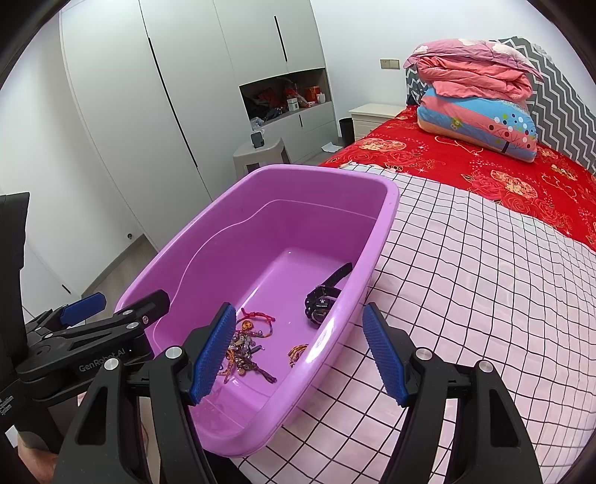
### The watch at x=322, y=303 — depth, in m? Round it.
approximately 0.36 m

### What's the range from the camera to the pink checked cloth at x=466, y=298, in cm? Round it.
approximately 32 cm

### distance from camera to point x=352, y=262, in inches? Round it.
approximately 16 in

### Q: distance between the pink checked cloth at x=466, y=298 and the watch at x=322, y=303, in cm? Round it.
approximately 26 cm

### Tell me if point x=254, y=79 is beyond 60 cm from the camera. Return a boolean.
true

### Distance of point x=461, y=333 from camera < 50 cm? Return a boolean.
true

